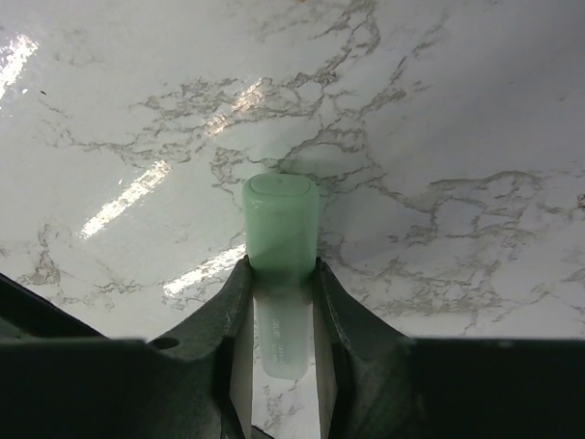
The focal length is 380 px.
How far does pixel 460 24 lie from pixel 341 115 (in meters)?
0.04

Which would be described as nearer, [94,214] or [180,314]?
[94,214]

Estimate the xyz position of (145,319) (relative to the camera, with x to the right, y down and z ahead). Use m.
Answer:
(-0.076, 0.052, 0.194)

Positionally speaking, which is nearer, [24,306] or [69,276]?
[69,276]

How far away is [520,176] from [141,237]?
140 mm

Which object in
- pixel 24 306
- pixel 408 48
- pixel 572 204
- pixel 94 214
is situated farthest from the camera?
pixel 24 306

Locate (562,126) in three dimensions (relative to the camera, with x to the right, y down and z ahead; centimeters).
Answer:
(7.7, -2.6, 10.6)

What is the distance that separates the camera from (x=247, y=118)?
0.12 m

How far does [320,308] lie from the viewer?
4.19 inches

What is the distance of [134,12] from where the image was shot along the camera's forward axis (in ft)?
0.33

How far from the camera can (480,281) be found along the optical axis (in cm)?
14.9

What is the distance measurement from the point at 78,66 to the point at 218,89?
4.2 centimetres

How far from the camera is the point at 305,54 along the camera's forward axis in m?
0.10

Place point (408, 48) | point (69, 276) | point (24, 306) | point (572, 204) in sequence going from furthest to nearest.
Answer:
point (24, 306) → point (69, 276) → point (572, 204) → point (408, 48)

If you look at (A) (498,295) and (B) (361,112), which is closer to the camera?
(B) (361,112)

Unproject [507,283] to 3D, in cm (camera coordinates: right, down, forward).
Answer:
(8.5, 2.5, 14.8)

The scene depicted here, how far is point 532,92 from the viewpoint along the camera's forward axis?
101mm

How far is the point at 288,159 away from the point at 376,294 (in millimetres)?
74

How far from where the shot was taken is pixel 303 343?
0.17m

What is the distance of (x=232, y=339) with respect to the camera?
0.251 ft

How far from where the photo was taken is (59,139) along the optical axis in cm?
12.8

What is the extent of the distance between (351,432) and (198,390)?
0.106 feet
